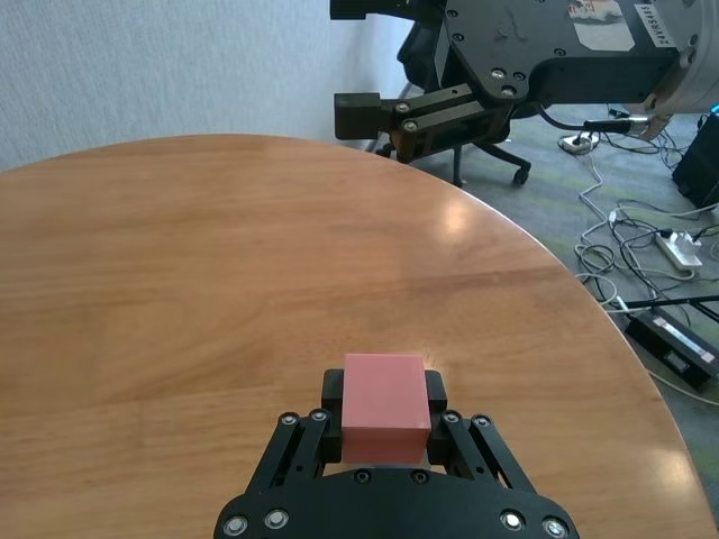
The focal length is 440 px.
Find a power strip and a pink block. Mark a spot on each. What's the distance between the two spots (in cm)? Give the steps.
Power strip: pixel (680, 247), depth: about 142.1 cm
Pink block: pixel (385, 409), depth: about 14.7 cm
Gap in the image plane: about 105.9 cm
Depth gap = 142.1 - 14.7 = 127.4 cm
Total distance = sqrt(gap in the image plane^2 + depth gap^2) = sqrt(105.9^2 + 127.4^2) = 165.7 cm
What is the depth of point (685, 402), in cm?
106.3
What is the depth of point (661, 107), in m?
0.203
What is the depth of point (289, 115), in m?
1.042
